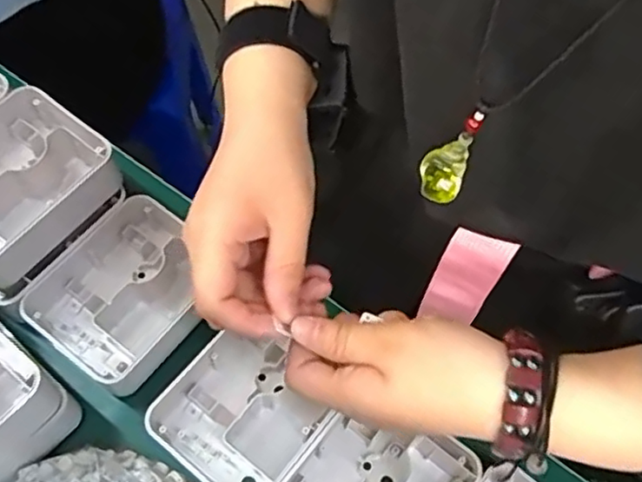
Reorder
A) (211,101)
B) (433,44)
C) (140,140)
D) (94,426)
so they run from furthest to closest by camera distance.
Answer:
(211,101) > (140,140) > (94,426) > (433,44)

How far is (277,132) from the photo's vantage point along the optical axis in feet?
0.98

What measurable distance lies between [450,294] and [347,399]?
10.8 cm

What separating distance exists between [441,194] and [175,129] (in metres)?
0.79

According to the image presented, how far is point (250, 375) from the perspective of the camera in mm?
458

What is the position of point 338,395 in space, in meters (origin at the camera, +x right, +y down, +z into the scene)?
(0.008, 0.070, 0.283)

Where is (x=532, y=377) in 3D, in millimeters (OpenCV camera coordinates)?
(82, 54, 246)

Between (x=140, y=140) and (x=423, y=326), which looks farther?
(x=140, y=140)

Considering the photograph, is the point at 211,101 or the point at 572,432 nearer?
the point at 572,432

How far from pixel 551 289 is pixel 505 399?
8.4cm

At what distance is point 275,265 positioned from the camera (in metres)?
0.30

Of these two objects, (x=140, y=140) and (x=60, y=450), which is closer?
(x=60, y=450)

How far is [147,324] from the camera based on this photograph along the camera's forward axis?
48.1 centimetres

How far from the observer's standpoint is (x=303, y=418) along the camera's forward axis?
45.0cm

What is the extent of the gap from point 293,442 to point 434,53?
0.30 m

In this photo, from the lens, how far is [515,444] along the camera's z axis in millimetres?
249

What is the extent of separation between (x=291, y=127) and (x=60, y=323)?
0.874ft

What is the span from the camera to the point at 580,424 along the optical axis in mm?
255

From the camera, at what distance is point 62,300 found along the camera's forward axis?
474 millimetres

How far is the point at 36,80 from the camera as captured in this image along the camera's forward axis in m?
0.76

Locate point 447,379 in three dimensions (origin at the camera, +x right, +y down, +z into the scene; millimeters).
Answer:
(52, 57, 257)

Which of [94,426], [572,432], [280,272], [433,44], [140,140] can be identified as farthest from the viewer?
[140,140]

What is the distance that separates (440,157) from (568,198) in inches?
1.95
